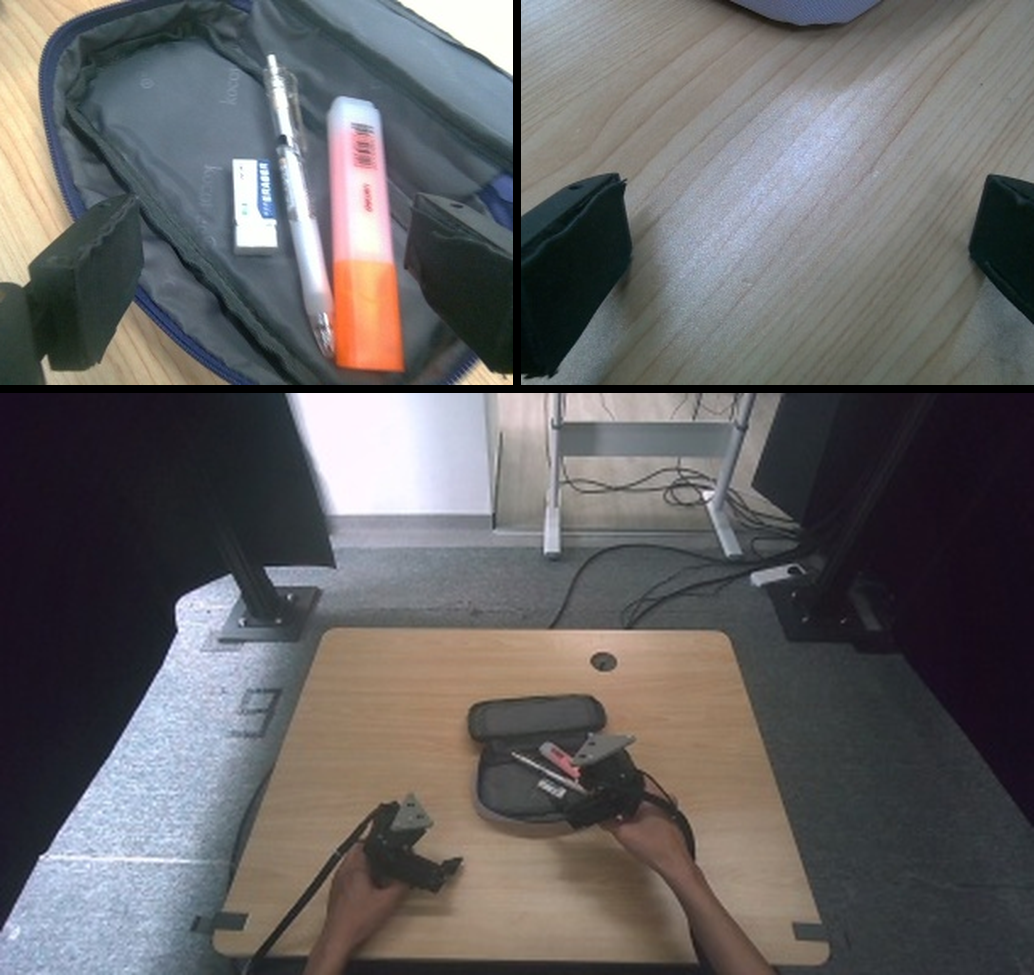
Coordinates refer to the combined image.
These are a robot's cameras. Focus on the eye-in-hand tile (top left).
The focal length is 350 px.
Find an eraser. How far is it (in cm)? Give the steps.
Position in the image: (254, 207)
Endpoints: (234, 206), (273, 204)
Span in the image = √((273 − 234)² + (206 − 204)²) = 39 px
Physical span ≈ 1.7 cm
Depth = focal length × physical span / span in the image = 350 × 1.7 / 39 = 15.3 cm
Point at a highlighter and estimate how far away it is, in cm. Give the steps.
Position in the image: (363, 233)
Endpoints: (332, 236), (391, 233)
Span in the image = √((391 − 332)² + (236 − 233)²) = 59 px
Physical span ≈ 2.4 cm
Depth = focal length × physical span / span in the image = 350 × 2.4 / 59 = 14.2 cm
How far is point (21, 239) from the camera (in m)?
0.155
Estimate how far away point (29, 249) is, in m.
0.154
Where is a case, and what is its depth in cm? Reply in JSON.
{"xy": [145, 103], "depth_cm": 17.9}
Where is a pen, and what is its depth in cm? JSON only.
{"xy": [297, 188], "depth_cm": 15.9}
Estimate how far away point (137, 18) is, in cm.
17.7
